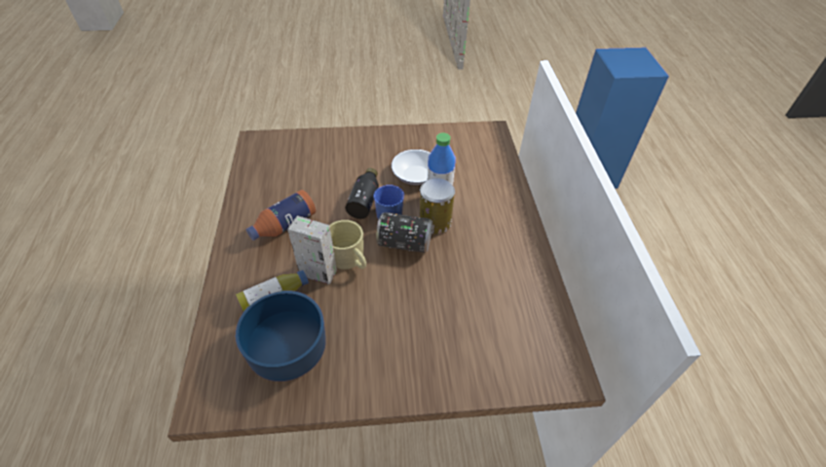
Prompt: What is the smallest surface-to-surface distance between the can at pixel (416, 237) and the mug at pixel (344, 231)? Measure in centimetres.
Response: 2.9

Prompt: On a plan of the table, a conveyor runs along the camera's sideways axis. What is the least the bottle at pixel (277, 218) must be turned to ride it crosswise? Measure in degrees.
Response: 46

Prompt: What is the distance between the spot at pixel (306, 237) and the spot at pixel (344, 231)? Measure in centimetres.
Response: 15.1

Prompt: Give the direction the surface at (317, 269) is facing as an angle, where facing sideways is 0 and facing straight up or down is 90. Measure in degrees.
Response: 0

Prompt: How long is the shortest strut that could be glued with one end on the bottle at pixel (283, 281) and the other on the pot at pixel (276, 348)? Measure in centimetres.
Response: 1.3

